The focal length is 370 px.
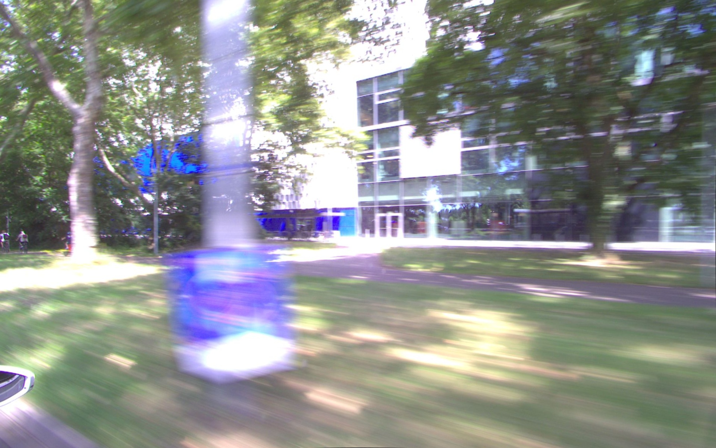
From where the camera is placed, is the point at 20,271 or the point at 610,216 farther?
the point at 610,216

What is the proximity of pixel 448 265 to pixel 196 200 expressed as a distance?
17142 millimetres

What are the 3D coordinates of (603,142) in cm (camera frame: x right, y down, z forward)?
(1019, -352, 1524)

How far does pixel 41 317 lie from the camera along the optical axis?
18.0ft

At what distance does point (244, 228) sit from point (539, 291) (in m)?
8.40

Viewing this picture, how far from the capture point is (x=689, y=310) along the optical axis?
20.5 feet

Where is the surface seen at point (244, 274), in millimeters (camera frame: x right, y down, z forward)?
(-799, 296, 2561)

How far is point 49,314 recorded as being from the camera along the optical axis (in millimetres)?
5560

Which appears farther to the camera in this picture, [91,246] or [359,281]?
[91,246]

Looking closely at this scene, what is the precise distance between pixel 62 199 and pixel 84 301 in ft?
129

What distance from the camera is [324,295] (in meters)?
7.19

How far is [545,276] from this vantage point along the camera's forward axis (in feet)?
39.8

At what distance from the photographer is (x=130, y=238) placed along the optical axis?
40.1 meters

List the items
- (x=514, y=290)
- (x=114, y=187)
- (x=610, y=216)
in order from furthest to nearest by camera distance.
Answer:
(x=114, y=187) > (x=610, y=216) > (x=514, y=290)

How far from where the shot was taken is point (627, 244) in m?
23.8

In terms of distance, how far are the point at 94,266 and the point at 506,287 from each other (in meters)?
12.8

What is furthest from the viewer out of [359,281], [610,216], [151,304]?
[610,216]

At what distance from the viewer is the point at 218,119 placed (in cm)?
263

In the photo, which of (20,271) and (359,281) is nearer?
(359,281)

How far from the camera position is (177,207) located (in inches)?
1116

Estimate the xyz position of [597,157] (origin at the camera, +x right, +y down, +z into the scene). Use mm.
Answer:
(10183, -2995, 15614)

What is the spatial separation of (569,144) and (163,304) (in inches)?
723

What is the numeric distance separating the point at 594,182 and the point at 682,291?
27.9 ft
